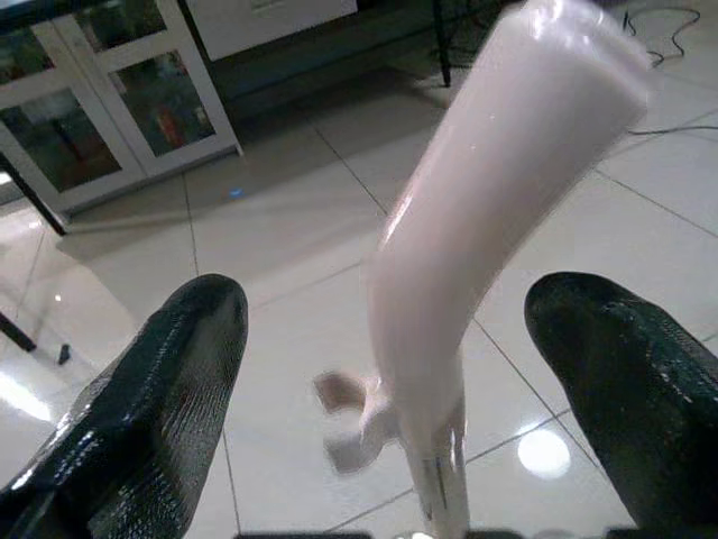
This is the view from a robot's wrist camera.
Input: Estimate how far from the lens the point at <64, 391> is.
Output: It's about 1000 mm away.
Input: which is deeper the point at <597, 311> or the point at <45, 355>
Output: The point at <45, 355>.
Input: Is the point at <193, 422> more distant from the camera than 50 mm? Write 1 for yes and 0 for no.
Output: 1
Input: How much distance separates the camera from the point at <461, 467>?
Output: Depth: 131 mm.
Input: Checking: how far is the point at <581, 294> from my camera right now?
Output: 84 mm or so.
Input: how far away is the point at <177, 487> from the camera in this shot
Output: The camera is 66 mm from the point at <177, 487>.
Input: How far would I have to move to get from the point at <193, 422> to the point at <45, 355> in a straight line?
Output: That's roughly 1269 mm.
